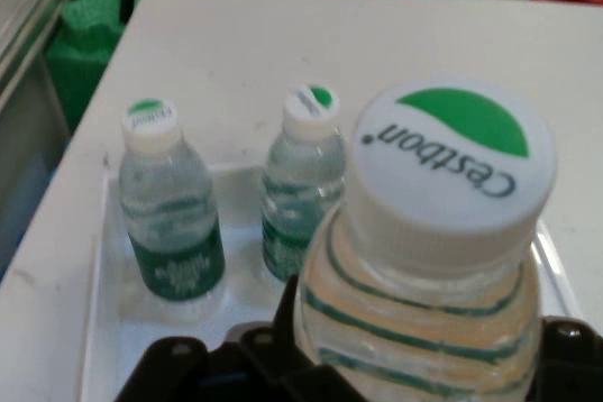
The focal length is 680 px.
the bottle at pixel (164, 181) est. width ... 2.2 inches
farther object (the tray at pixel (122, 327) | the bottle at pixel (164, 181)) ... the tray
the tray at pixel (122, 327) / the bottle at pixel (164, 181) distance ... 6.2 inches
